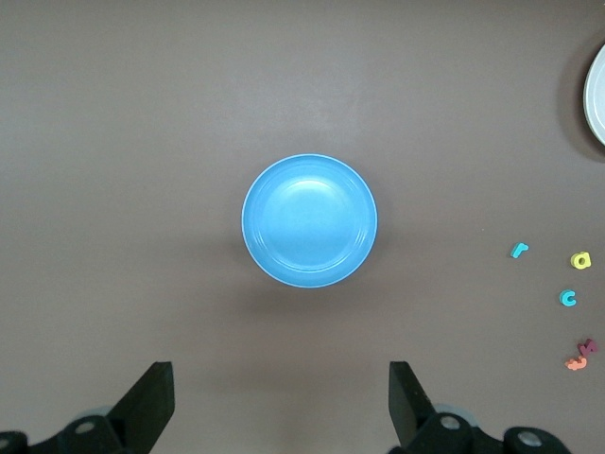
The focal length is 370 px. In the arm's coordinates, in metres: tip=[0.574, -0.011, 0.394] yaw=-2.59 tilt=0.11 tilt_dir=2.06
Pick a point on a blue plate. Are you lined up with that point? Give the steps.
Blue plate: at (309, 220)
Going straight down, the gripper lands at: (300, 220)
Offset right in the image: about 0.014 m
Offset up in the image: about -0.002 m
Image right, in the arm's axes = (cos(yaw), sin(yaw)) = (cos(-2.59), sin(-2.59)) = (-0.852, -0.524)
Image up, in the arm's axes = (-sin(yaw), cos(yaw)) = (0.524, -0.852)
Move = offset right * image right + offset up * image up = 0.014 * (-0.852, -0.524) + (-0.002) * (0.524, -0.852) = (-0.013, -0.006) m
Target = tip + move = (0.574, -0.011) + (-0.013, -0.006) = (0.561, -0.017) m
Length of the move = sqrt((-0.013)^2 + (-0.006)^2) = 0.014 m
Lined up (within 0.02 m)? 0.014 < 0.02, so yes
